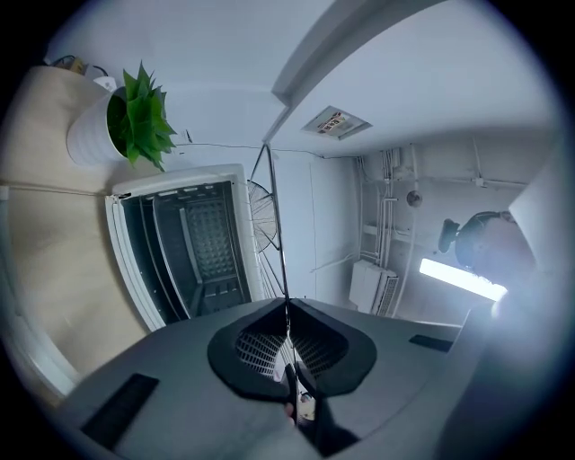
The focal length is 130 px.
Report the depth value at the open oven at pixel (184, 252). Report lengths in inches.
15 inches
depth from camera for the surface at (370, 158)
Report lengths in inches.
72 inches
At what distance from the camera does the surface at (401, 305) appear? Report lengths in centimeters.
185 centimeters
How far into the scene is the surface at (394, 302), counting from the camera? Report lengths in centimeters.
173 centimeters
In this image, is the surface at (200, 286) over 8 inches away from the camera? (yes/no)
yes
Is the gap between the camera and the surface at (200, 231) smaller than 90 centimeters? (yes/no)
yes
